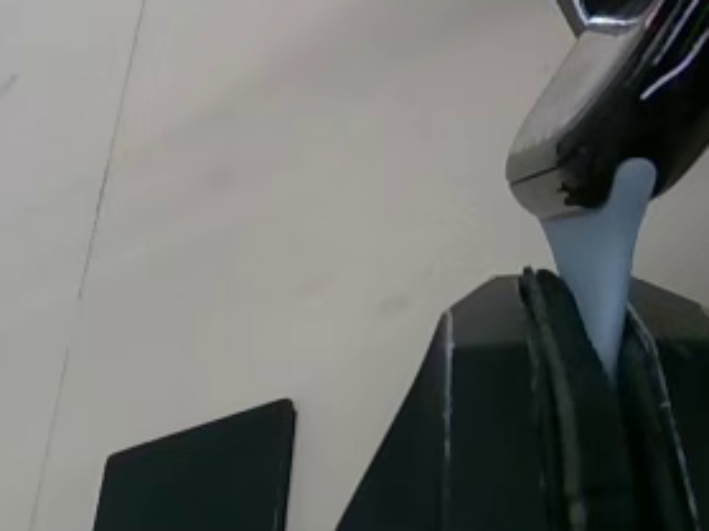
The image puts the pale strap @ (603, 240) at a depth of 3.1 in.
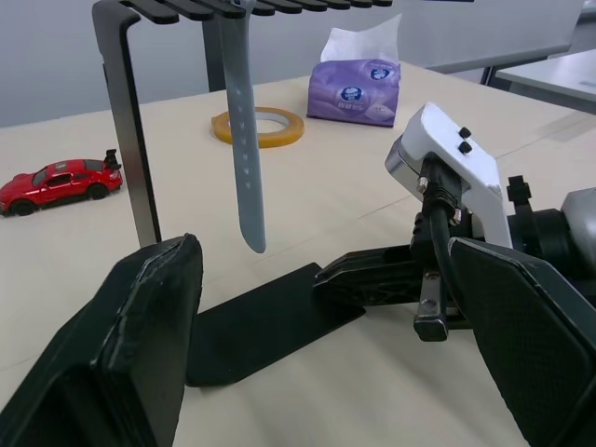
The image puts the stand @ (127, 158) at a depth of 5.8 in.
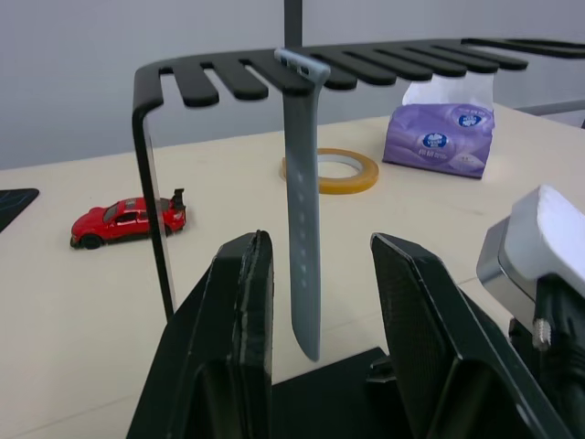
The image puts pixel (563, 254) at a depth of 4.4 in.
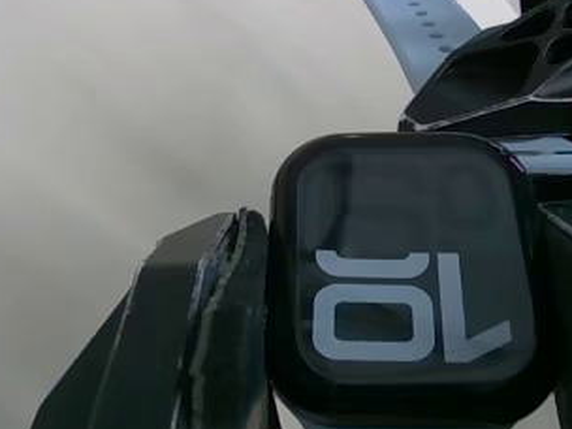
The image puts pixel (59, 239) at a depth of 6.5 in.
